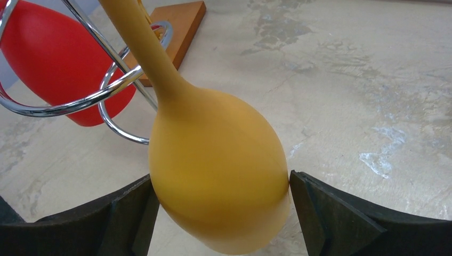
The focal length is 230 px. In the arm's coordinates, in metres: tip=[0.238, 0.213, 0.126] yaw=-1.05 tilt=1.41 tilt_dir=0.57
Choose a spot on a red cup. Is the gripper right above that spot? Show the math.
Red cup: at (58, 61)
Where the gripper would land: (226, 187)
Error right in the image ≈ -0.130 m
Error up in the image ≈ 0.108 m
Image right, in the arm's axes = (cos(yaw), sin(yaw)) = (cos(-1.05), sin(-1.05)) = (0.498, -0.867)
Image up, in the arm's axes = (-sin(yaw), cos(yaw)) = (0.867, 0.498)
Move = error right × image right + error up × image up = -0.130 × (0.498, -0.867) + 0.108 × (0.867, 0.498) = (0.029, 0.166) m
New position = tip + move = (0.238, 0.213) + (0.029, 0.166) = (0.267, 0.379) m
Length of the move = √(0.029² + 0.166²) = 0.169 m
Lined up (within 0.02 m)? 0.169 ≥ 0.02, so no
